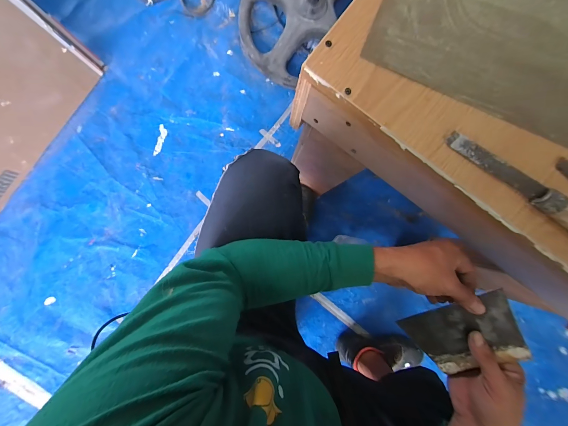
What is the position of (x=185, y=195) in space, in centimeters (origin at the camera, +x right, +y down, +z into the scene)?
(-33.3, -6.1, 88.2)

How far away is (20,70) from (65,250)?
531 mm

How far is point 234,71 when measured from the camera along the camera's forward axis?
0.919m

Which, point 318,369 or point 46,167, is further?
point 46,167

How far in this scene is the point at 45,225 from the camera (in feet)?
2.800

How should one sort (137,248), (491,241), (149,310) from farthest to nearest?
(137,248), (491,241), (149,310)

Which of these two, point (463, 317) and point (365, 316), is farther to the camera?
point (365, 316)

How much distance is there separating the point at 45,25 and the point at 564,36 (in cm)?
110.8

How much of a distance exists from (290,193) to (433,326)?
0.299 metres

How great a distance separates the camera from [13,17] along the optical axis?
65.2 centimetres

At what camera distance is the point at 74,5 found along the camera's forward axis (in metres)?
0.913

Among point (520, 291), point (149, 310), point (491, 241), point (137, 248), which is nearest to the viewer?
point (149, 310)

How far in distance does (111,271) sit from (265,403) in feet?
2.743

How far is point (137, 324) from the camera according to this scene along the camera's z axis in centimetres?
23.3

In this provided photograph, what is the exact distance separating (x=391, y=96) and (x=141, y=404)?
1.130ft

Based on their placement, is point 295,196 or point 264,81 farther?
point 264,81

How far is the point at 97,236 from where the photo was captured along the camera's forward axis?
871 mm

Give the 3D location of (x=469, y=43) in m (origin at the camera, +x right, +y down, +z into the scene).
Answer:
(0.207, -0.190, 0.293)

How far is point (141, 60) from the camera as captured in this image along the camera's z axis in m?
0.918

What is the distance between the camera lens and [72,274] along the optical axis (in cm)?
85.4

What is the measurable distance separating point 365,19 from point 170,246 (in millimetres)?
813

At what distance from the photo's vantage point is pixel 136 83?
35.70 inches

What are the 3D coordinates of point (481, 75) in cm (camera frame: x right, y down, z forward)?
(22.3, -15.5, 29.5)
